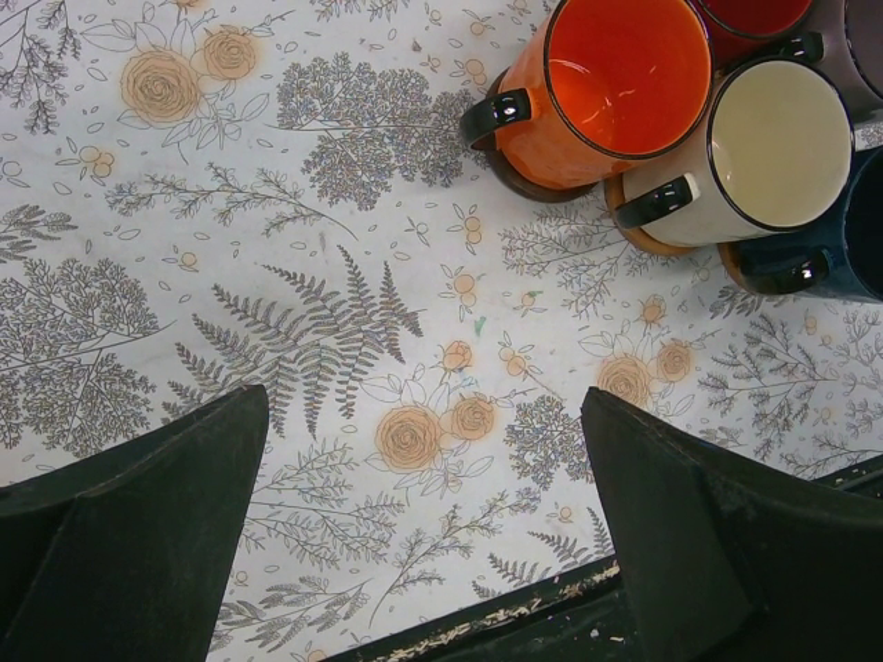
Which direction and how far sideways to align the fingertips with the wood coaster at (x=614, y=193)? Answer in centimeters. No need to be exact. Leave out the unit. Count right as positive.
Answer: 12
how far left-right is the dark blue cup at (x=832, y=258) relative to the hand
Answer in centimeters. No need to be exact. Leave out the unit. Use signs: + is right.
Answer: 22
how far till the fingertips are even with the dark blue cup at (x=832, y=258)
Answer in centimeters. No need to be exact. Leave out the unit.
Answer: 14
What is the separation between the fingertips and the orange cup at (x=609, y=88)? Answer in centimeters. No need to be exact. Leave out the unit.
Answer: 26
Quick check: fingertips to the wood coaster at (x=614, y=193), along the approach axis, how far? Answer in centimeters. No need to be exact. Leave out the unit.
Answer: 21
